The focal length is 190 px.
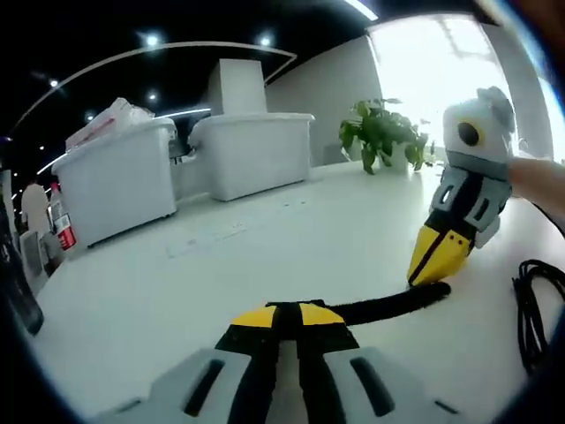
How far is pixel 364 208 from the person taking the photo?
31.2cm

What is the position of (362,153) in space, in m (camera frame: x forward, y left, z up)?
(0.704, -0.308, 0.261)

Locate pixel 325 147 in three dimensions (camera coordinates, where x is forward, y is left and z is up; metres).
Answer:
(2.890, -0.605, 1.117)

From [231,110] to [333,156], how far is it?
1.723 meters

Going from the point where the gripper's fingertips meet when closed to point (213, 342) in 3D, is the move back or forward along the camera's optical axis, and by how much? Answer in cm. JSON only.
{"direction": "back", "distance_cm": 2.5}

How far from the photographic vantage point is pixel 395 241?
0.625ft

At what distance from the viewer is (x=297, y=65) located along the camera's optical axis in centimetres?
267.6

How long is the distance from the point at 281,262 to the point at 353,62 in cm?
294.2

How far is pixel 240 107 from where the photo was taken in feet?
7.781

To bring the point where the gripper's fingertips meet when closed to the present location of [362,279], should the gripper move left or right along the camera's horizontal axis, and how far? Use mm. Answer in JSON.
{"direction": "right", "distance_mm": 66}

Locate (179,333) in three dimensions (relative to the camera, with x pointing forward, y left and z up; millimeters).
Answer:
(103, 83, -90)

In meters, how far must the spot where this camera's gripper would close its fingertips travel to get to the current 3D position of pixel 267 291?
0.034

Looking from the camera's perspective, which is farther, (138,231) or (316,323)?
(138,231)

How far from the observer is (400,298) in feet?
0.356

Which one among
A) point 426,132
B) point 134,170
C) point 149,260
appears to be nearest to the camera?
point 149,260

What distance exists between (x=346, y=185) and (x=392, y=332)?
0.466m

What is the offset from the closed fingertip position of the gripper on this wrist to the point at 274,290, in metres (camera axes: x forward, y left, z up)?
(0.026, 0.010, -0.013)

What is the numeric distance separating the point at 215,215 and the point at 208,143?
0.675ft

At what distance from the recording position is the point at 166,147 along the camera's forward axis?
0.402m

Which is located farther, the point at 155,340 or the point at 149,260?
the point at 149,260

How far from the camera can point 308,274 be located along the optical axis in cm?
16.6

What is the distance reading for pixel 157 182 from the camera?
0.401 m

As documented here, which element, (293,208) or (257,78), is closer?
(293,208)

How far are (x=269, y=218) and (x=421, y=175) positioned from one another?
0.612m

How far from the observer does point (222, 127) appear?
0.424 m

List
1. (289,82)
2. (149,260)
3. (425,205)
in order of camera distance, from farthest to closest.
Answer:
(289,82) → (425,205) → (149,260)
